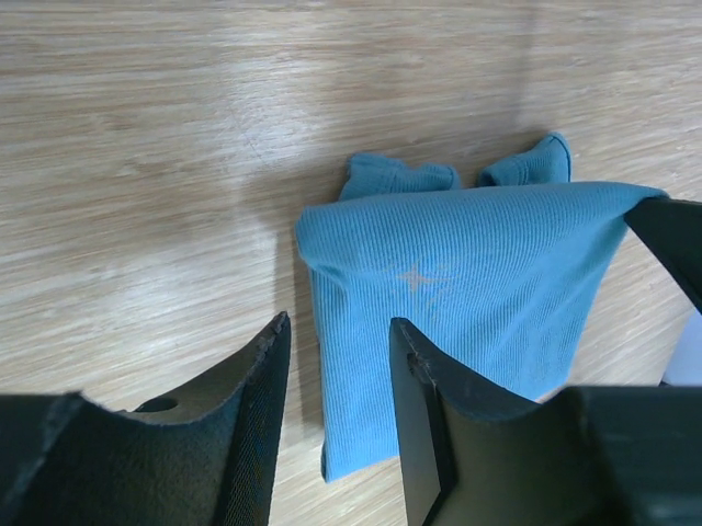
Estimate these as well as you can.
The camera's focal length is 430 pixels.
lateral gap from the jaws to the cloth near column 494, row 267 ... right by 6.3 cm
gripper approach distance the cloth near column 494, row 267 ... 3.3 cm
